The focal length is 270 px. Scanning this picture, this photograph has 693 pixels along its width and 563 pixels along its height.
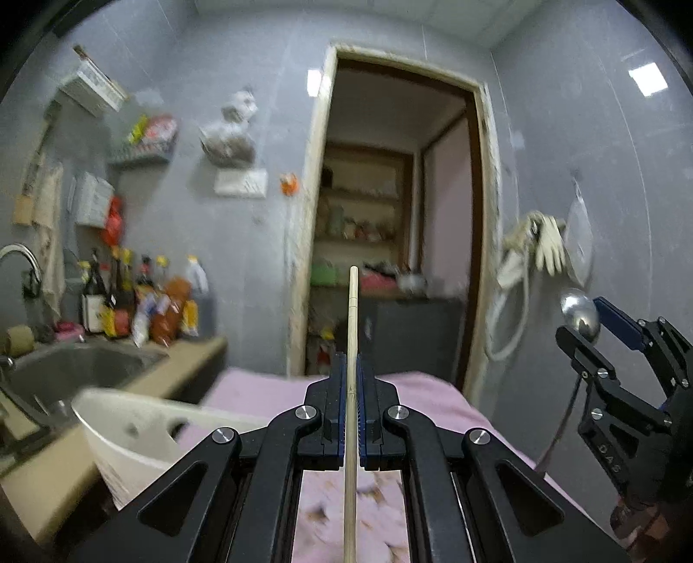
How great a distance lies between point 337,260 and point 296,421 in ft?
6.96

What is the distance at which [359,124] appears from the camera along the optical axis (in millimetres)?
1975

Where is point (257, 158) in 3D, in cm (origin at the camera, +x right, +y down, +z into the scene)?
(-29.9, -44.4, 76.6)

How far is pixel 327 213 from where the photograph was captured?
6.946ft

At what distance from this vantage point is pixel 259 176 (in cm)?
76.7

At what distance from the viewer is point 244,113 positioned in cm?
67.0

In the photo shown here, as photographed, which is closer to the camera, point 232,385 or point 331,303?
point 232,385

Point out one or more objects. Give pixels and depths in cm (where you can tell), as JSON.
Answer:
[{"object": "white holder", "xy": [130, 437]}, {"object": "chopstick", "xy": [351, 328]}, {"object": "sink", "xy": [73, 372]}, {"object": "pink cloth", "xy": [433, 398], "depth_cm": 45.8}, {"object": "doorway", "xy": [403, 225], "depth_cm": 213.4}]

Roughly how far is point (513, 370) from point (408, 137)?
6.776 ft

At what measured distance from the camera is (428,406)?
1.441ft

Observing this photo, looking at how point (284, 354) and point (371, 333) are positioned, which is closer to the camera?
point (284, 354)

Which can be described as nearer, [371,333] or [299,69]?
[299,69]

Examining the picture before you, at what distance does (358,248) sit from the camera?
219.9cm

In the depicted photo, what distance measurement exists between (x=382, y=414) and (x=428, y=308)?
1275 mm

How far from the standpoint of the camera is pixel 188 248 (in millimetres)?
751

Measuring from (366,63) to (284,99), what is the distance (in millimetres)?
465

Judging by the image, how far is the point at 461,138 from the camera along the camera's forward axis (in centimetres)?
136.7

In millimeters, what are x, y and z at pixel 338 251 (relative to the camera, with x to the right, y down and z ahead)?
(-82, -331, 2174)
